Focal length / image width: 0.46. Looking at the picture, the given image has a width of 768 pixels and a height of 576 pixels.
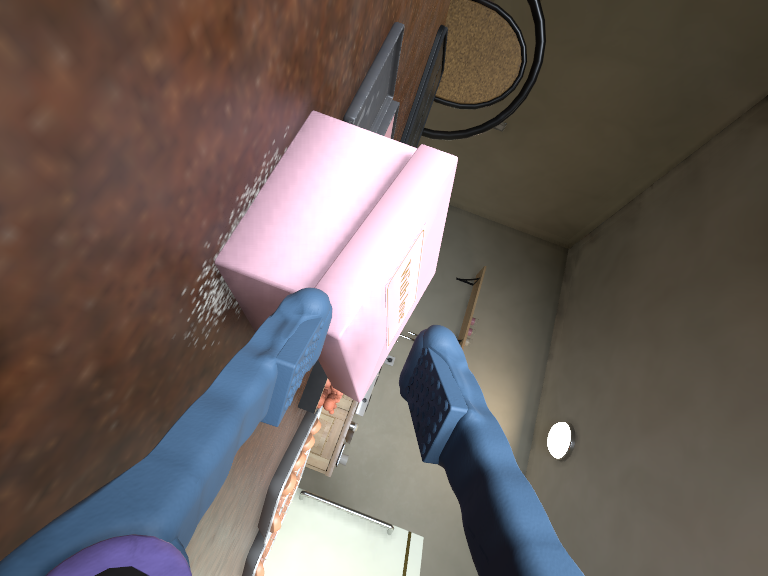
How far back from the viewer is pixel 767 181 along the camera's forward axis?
6.397 ft

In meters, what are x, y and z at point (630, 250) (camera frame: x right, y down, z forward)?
(1.947, -0.296, 2.919)

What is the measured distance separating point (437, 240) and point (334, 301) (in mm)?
102

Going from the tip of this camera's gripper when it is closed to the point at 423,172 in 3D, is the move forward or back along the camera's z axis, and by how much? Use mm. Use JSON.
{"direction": "forward", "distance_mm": 38}

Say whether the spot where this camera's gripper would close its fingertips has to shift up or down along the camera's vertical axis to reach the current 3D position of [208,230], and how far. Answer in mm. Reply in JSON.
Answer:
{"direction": "up", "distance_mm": 42}

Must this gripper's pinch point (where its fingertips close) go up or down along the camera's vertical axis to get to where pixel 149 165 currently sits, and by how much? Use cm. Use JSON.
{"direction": "up", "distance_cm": 5.3}

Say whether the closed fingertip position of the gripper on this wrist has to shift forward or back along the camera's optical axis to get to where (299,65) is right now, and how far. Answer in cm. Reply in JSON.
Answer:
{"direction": "forward", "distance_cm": 2.8}

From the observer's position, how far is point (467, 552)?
2.96 meters

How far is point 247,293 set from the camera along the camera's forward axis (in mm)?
172

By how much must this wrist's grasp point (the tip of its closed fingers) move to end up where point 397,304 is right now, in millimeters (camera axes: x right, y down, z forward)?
(13, -11, 62)

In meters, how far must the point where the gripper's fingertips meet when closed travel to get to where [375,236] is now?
0.05

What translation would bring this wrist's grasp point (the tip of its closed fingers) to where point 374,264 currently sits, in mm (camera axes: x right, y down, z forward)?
(2, -29, 13)

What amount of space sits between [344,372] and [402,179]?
0.307ft

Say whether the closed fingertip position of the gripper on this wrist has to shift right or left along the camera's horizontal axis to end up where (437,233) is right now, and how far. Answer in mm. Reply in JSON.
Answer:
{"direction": "right", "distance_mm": 37}

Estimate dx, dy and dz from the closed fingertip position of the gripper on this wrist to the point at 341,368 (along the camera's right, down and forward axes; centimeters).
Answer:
(-1.4, 1.7, 3.6)

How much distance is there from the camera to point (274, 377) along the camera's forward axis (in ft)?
0.30

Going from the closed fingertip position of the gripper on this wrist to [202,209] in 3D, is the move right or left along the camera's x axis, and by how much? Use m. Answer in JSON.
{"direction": "left", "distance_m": 0.058}

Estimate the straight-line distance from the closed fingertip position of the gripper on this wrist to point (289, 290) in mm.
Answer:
42

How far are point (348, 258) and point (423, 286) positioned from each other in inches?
4.26

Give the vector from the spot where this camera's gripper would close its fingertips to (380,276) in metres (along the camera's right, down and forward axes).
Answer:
(0.005, -0.025, 0.011)
